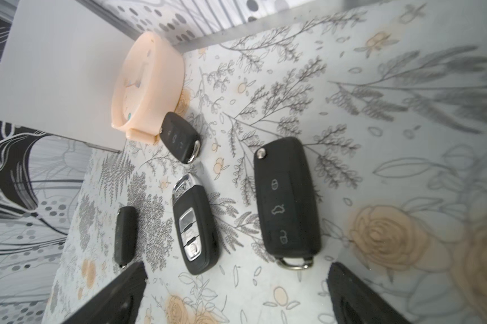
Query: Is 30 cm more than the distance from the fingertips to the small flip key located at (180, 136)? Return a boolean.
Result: true
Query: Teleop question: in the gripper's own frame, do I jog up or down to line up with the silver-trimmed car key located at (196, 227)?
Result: down
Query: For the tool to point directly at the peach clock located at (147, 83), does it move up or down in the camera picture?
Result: up
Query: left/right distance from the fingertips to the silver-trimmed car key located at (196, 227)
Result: left 3.3 cm
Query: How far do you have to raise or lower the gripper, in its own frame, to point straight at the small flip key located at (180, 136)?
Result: up 2.8 cm
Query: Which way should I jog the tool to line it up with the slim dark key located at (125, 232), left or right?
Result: left
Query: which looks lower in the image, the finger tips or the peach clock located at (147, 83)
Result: the finger tips
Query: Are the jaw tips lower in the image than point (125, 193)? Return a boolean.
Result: true
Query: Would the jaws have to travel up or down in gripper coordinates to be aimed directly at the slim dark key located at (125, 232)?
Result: down
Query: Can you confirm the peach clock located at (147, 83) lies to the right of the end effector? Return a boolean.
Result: false
